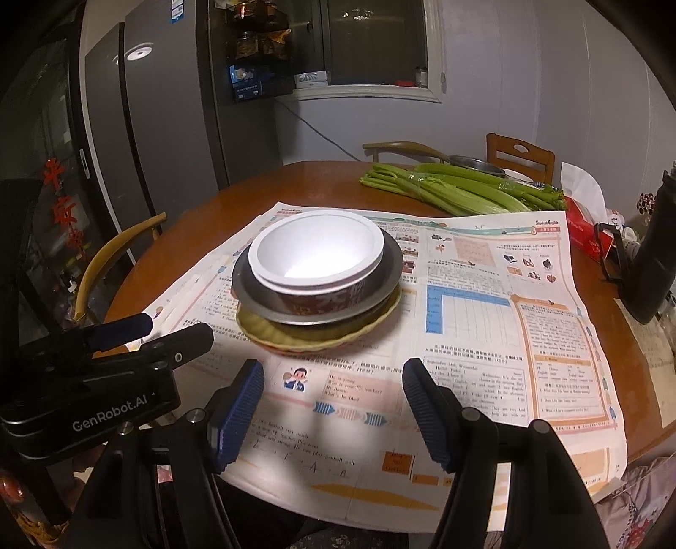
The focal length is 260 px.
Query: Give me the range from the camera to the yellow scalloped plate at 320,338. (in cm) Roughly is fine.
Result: ~19 centimeters
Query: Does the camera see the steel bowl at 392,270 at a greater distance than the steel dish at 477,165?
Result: no
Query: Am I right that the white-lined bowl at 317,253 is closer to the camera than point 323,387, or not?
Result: no
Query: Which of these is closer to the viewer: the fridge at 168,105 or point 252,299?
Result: point 252,299
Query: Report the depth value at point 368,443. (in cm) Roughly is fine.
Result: ~16 centimeters
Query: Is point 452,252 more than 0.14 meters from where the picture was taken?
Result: yes
